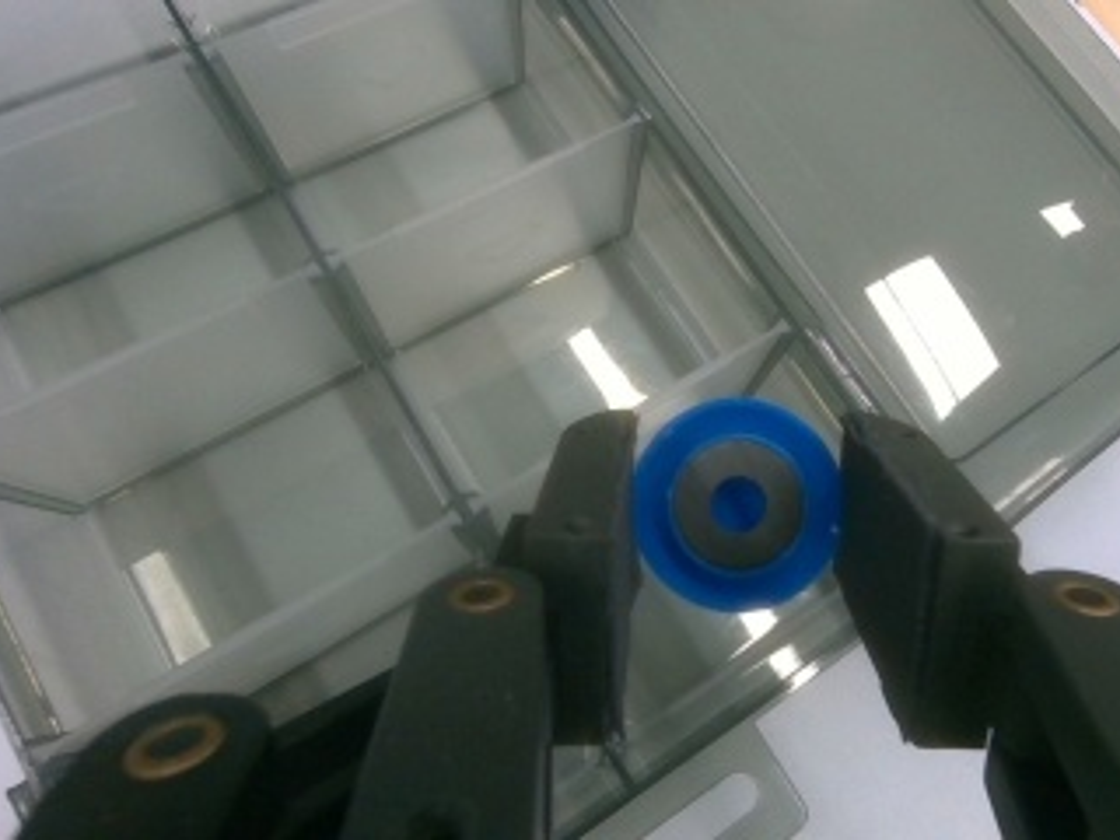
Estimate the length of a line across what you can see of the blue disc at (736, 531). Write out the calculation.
Real size ~ 2.5 cm
Opposite edges: (736, 400), (736, 610)
Size in pixels = 610 - 400 = 210 px
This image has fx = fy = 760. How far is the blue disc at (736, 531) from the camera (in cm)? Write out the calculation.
Distance from the camera = focal length * real size / size in pixels = 760 * 2.5 / 210 = 9.0 cm
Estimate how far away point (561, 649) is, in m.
0.072
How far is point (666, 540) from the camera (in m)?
0.090
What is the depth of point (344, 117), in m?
0.163
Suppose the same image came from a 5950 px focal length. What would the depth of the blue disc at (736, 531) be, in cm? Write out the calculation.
Distance from the camera = focal length * real size / size in pixels = 5950 * 2.5 / 210 = 70.8 cm
